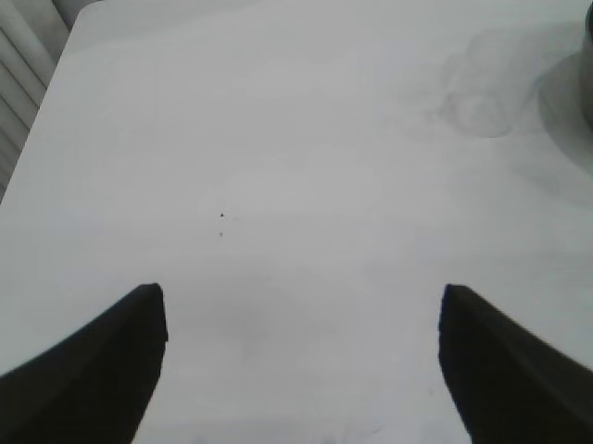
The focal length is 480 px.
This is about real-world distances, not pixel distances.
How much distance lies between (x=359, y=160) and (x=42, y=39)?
0.473 m

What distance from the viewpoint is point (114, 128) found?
48.7 centimetres

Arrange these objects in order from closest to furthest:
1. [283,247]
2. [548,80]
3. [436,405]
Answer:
[436,405] → [283,247] → [548,80]

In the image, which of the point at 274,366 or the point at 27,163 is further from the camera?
the point at 27,163

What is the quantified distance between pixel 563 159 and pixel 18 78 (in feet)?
2.105

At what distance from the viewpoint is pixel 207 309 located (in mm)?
369

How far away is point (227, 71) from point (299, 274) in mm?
263

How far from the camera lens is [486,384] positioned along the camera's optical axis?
0.088 m

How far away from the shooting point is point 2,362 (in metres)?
0.354

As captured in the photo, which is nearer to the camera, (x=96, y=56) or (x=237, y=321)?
(x=237, y=321)

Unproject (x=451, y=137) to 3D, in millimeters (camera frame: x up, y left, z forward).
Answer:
(69, -142, 458)

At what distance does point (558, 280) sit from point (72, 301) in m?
0.377

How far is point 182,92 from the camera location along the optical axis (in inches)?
20.13

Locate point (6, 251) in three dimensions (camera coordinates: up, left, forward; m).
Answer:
(-0.035, 0.252, 0.410)

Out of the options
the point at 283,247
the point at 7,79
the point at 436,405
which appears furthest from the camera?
the point at 7,79

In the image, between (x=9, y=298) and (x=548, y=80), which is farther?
(x=548, y=80)

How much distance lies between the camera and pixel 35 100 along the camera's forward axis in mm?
654

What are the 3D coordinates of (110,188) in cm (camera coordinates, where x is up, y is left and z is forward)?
(2.0, 17.7, 44.2)

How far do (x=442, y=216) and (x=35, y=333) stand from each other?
0.335 meters

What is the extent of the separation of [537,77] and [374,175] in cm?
21.7

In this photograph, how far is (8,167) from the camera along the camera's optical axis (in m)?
0.653

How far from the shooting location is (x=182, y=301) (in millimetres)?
374

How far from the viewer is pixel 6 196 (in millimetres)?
445
